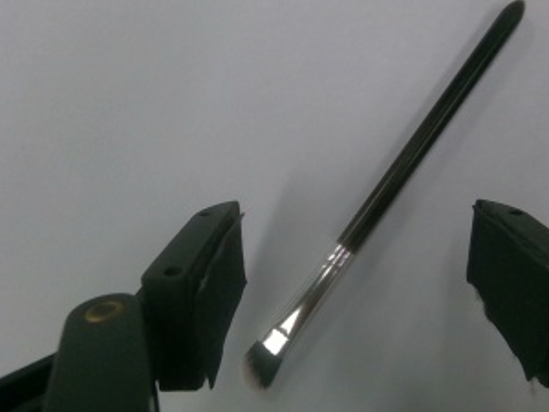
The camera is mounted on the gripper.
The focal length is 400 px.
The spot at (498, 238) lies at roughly 8.0 cm from the camera.
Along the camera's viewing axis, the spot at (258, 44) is 13.9 cm out.
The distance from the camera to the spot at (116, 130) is 14.4 cm.
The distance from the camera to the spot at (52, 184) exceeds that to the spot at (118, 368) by 9.0 cm.
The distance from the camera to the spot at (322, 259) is 13.2 cm.
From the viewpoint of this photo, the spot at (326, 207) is 13.3 cm away.
